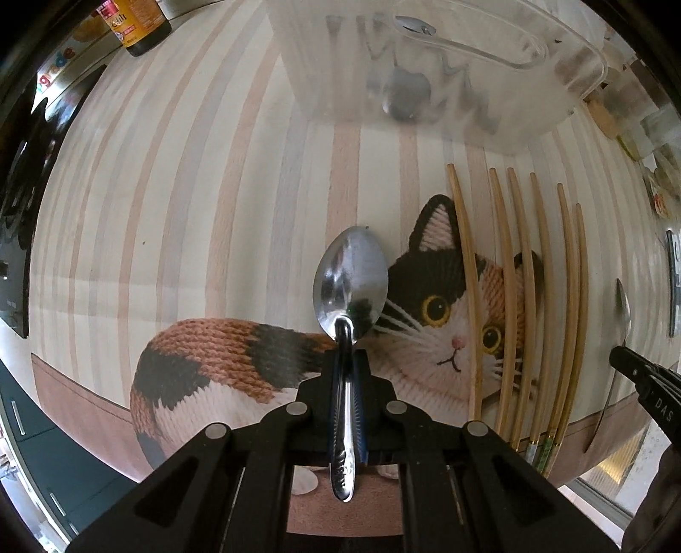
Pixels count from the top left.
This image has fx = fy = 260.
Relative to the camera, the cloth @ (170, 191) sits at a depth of 14.4 cm.
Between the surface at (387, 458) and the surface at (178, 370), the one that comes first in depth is the surface at (387, 458).
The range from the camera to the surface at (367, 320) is 13.1 cm.
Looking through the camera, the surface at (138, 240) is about 14.1 cm away.
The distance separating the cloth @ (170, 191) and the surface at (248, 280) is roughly 9.8 cm.
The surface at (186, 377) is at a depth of 13.5 cm.
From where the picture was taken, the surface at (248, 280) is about 14.3 cm away.
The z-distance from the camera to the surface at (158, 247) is 14.1 cm.
